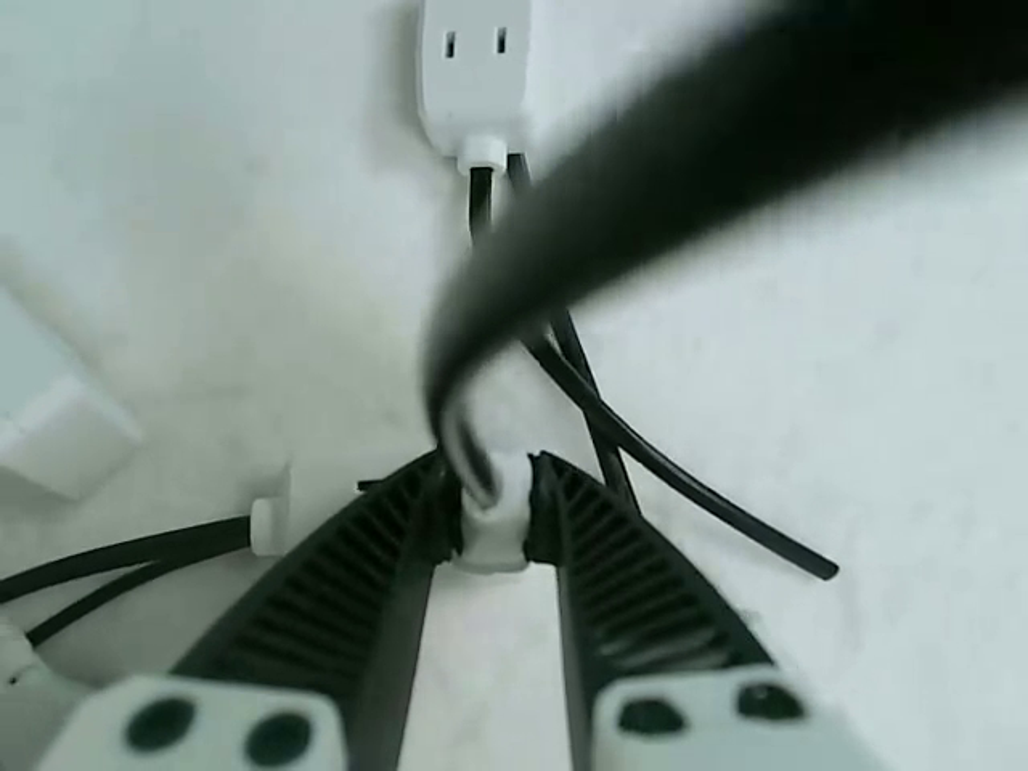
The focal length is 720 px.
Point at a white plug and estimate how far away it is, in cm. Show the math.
Location: (476, 40)
Opposite edges: (420, 86), (527, 86)
Size in the image = 527 - 420 = 107 px
True size ≈ 2.4 cm
Distance = focal length * true size / size in the image = 720 * 2.4 / 107 = 16.1 cm
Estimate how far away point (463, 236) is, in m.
0.172
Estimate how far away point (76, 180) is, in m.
0.169
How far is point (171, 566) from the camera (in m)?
0.146
